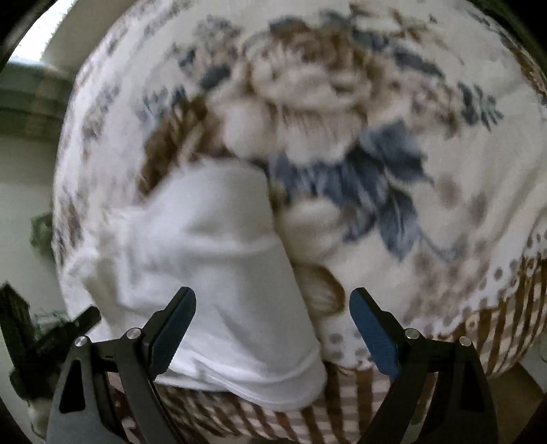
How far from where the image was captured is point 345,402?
5.93 inches

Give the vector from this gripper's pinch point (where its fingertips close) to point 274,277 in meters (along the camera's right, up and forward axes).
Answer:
(0.000, 0.004, 0.021)

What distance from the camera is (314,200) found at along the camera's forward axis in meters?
0.166

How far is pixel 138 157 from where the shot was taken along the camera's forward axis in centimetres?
24.3

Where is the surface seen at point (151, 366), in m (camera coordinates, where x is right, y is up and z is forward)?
(-0.042, -0.047, 0.053)

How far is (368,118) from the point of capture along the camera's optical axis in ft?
0.480

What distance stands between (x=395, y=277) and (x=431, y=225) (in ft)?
0.168

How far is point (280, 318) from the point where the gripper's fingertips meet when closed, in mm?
30

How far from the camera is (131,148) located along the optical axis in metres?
0.252

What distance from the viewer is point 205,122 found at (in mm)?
204

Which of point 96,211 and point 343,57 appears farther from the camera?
point 96,211

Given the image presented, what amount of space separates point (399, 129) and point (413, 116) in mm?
22

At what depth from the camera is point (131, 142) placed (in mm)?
254

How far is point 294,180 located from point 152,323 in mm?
146

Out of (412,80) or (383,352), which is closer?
(383,352)

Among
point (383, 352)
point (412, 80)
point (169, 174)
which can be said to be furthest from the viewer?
point (169, 174)

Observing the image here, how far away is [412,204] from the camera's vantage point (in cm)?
13.6

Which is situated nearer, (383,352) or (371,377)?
(383,352)

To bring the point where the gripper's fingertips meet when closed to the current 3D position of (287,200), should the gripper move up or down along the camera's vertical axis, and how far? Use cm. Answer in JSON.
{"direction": "up", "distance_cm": 6.3}

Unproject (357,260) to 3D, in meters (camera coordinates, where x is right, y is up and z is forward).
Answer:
(0.065, -0.022, 0.153)

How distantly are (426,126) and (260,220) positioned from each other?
0.539 feet

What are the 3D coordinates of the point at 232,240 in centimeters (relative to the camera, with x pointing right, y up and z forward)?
(-2.8, -0.6, 14.5)

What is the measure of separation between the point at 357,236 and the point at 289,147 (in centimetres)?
9.4

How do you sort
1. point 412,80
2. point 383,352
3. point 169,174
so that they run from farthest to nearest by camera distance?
point 169,174 > point 412,80 > point 383,352

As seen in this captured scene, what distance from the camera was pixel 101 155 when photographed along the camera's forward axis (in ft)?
0.963

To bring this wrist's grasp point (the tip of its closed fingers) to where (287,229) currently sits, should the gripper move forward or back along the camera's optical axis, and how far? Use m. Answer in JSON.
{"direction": "forward", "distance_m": 0.045}

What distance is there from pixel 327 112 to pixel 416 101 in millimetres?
88
